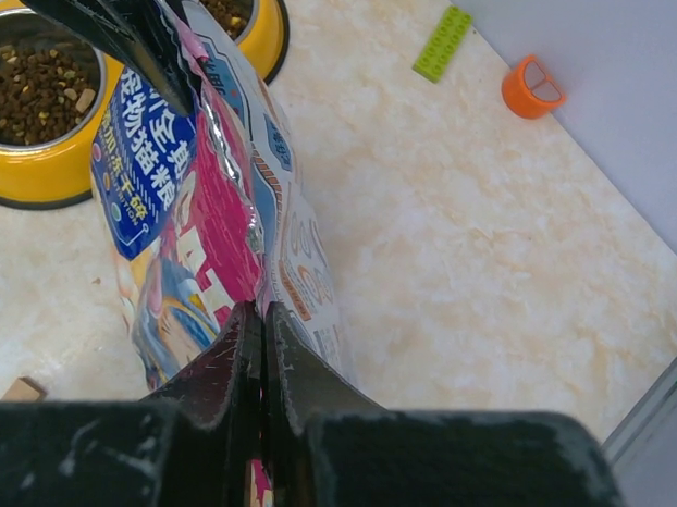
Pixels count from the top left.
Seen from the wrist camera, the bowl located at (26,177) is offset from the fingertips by 21.5 cm to the left.
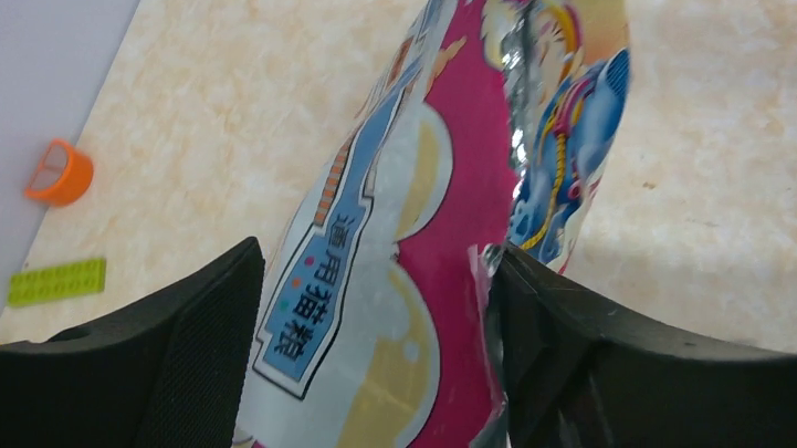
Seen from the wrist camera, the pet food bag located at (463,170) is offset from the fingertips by 2.7 cm to the right.
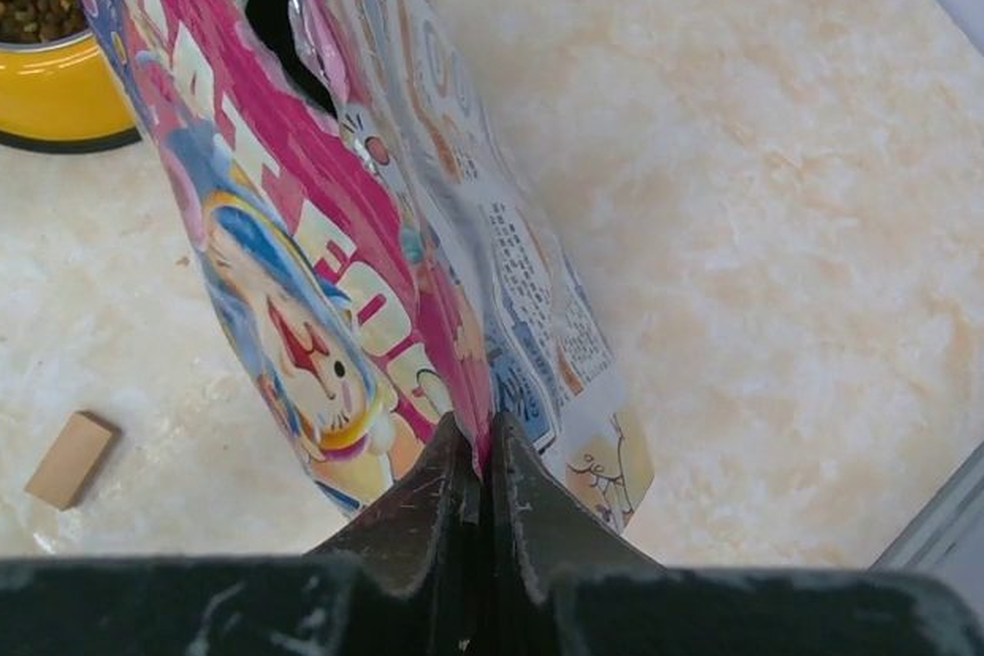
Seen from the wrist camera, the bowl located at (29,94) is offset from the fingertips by 25.4 cm to the left.
